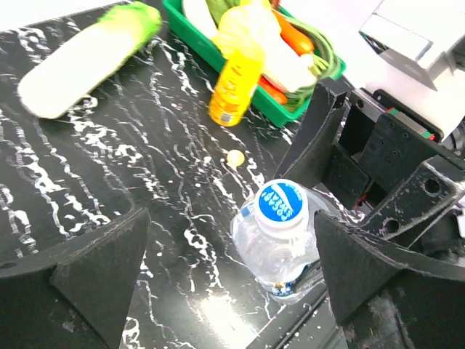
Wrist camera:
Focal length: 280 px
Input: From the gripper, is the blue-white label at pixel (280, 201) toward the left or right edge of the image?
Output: Right.
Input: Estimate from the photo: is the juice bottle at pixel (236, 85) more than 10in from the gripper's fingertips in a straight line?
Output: Yes.
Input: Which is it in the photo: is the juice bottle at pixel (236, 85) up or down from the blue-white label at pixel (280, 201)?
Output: Up.
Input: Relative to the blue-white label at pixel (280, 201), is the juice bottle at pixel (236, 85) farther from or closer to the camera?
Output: Farther.
